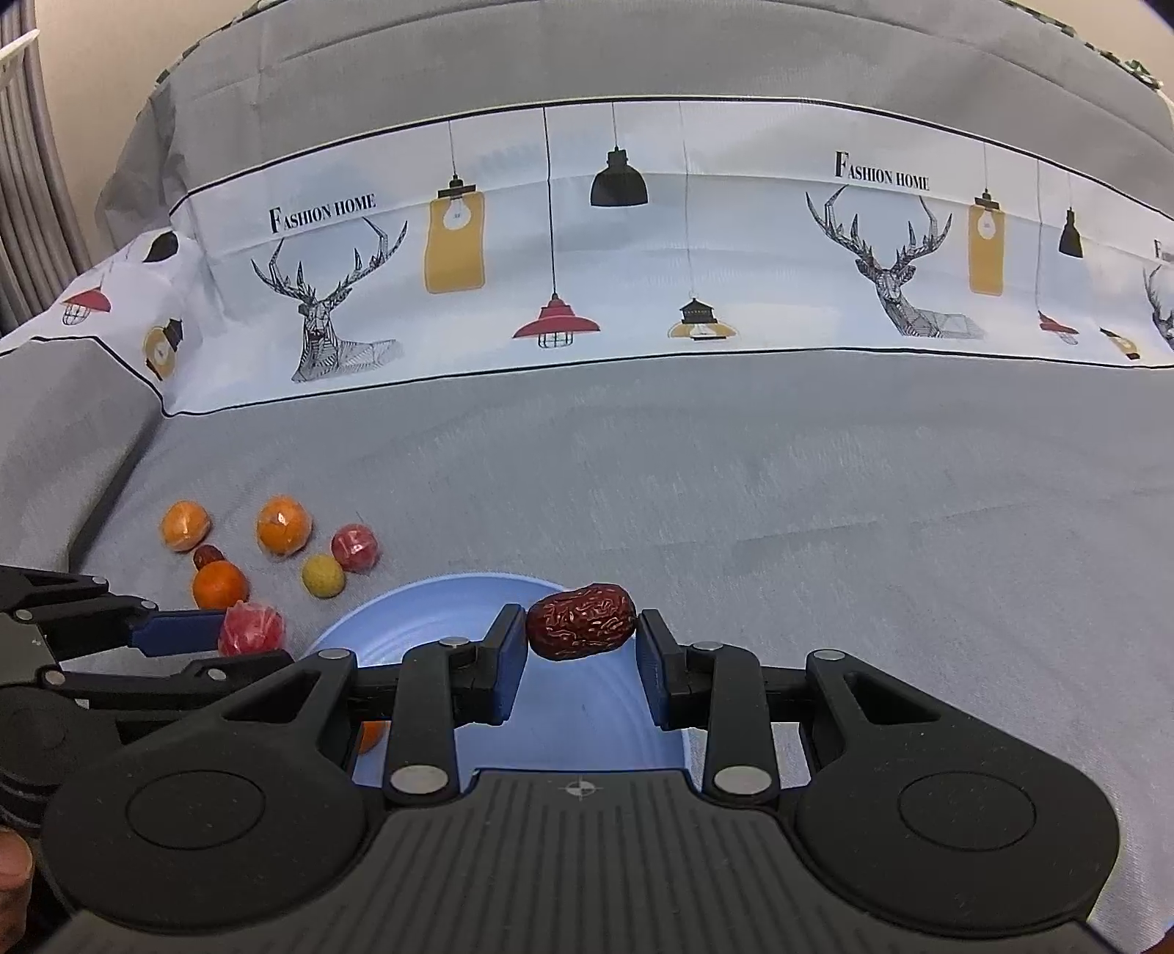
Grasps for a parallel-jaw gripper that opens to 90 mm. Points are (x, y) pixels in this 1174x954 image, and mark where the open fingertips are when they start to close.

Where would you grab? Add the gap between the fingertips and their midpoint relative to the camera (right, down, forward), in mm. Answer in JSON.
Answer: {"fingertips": [[321, 539], [369, 591]], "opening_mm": 64, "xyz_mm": [-149, 44, 316]}

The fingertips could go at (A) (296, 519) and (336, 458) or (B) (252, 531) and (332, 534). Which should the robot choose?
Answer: B

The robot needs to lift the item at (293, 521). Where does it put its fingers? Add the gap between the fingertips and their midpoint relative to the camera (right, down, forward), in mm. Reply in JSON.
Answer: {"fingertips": [[268, 572], [306, 502]], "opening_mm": 63, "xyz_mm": [-201, 29, 334]}

